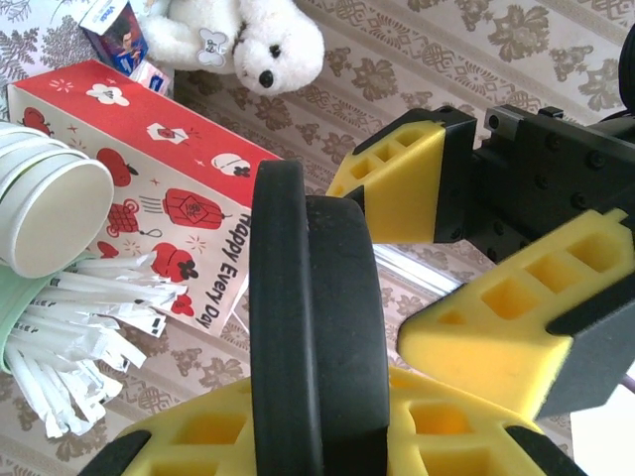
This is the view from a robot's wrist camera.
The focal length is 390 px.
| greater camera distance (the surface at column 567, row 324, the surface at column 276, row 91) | The surface at column 276, row 91 |
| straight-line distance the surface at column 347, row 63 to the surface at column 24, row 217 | 18.9 inches |
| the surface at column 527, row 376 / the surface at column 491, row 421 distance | 1.3 inches |
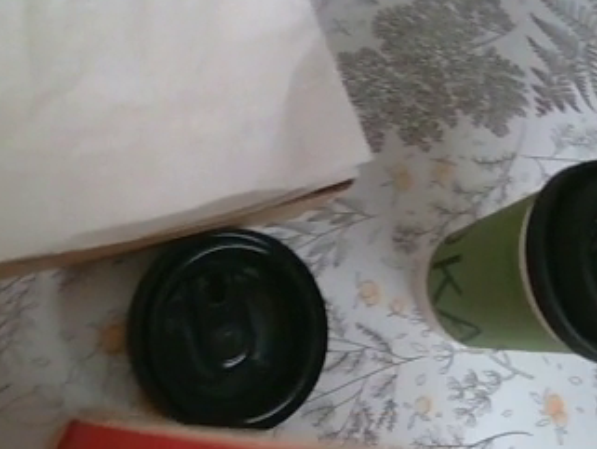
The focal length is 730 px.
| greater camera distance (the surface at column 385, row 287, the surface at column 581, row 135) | The surface at column 581, row 135 |
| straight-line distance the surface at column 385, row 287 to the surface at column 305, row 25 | 5.6 inches |
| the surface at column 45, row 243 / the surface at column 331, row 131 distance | 5.2 inches |
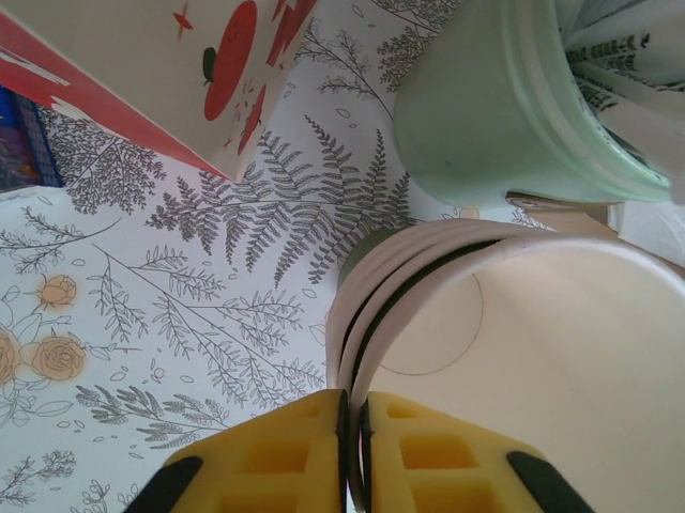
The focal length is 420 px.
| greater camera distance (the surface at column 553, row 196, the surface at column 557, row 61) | The surface at column 553, row 196 |
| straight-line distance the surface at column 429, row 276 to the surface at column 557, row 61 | 2.6 inches |
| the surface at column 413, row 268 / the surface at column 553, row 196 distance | 3.7 inches |
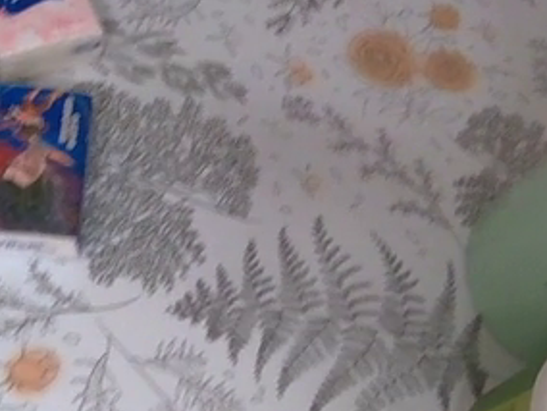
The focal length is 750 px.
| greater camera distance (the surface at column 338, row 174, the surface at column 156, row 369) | The surface at column 338, row 174 |
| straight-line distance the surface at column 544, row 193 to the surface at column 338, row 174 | 4.4 inches |
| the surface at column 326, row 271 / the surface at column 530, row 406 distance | 5.1 inches |
